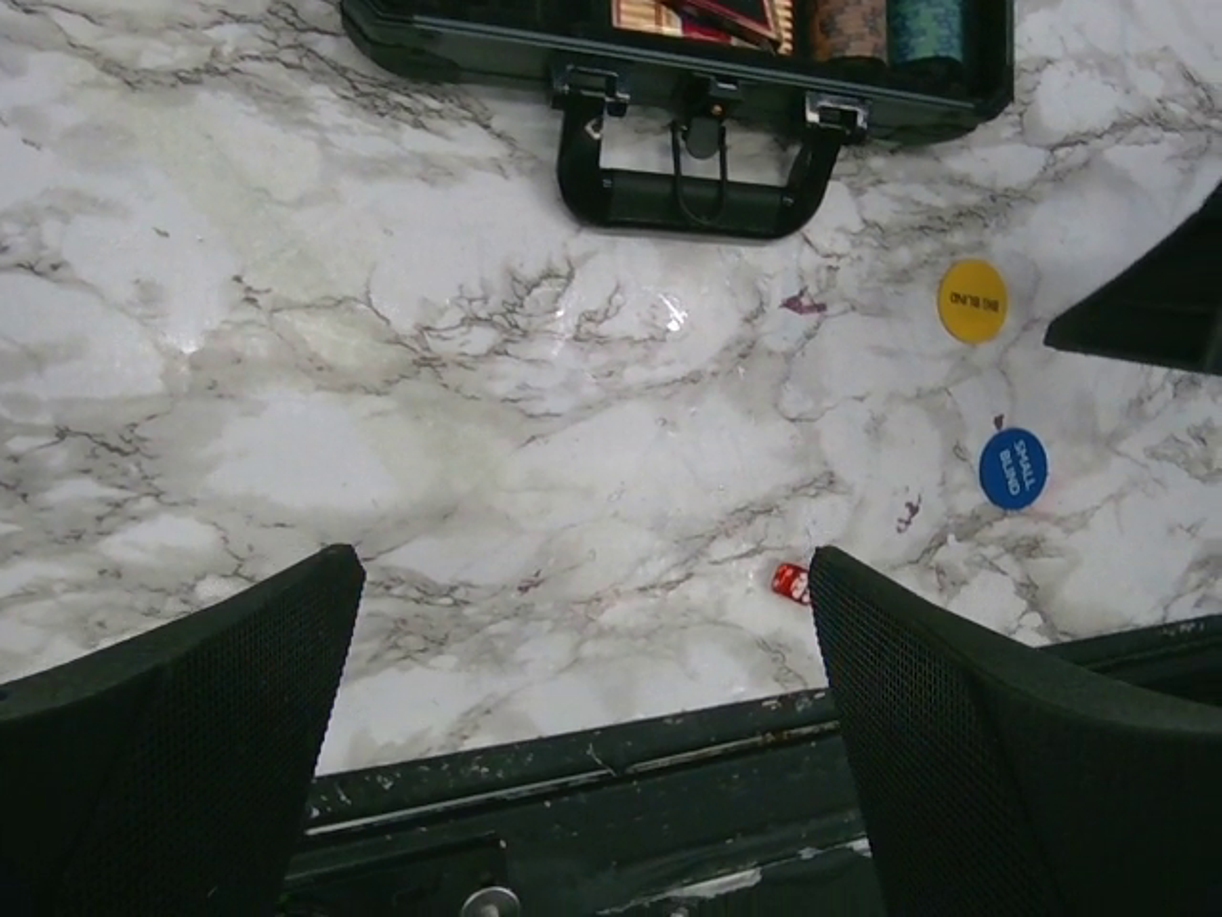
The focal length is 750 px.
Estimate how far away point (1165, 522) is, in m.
0.487
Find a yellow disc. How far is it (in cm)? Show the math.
Pixel: (974, 304)
Opposite edges: (972, 260), (972, 342)
Size in pixels = 342 − 260 = 82 px
Physical size ≈ 4.7 cm
Depth = focal length × physical size / size in pixels = 750 × 4.7 / 82 = 43.0 cm
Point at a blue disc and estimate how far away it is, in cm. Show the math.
Pixel: (1012, 459)
Opposite edges: (1013, 428), (1013, 509)
Size in pixels = 509 − 428 = 81 px
Physical size ≈ 4.8 cm
Depth = focal length × physical size / size in pixels = 750 × 4.8 / 81 = 44.4 cm
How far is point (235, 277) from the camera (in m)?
0.316
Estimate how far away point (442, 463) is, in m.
0.345
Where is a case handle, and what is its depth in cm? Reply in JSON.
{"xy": [617, 199], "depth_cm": 34.6}
